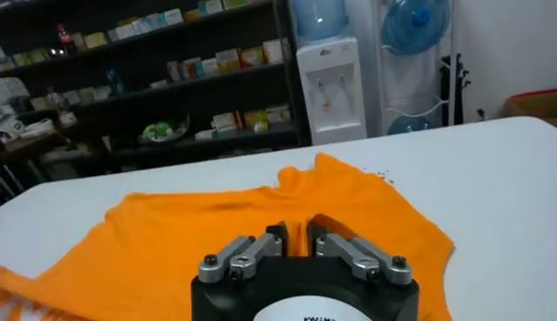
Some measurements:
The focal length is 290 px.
Quick one: depth of the spot at (89, 303)? -> Roughly 34.9 cm
depth of the orange T-shirt at (218, 227) -> Roughly 43.4 cm
Distance of the spot at (463, 177) from the lens? -> Roughly 40.7 cm
Does the camera see the spot at (245, 57) at a greater distance than the spot at (291, 172)? (Y/N) -> Y
How far into the scene is the spot at (36, 102), counting from the camera? -> Roughly 223.1 cm
